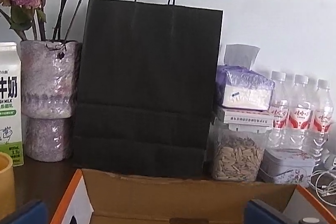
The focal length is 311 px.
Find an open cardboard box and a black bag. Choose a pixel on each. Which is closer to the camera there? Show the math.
Open cardboard box: at (181, 202), depth ≈ 42.8 cm
Black bag: at (148, 85), depth ≈ 56.4 cm
Depths: 42.8 < 56.4
Answer: open cardboard box
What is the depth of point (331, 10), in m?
0.617
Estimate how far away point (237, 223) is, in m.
0.438
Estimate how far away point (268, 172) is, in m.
0.593
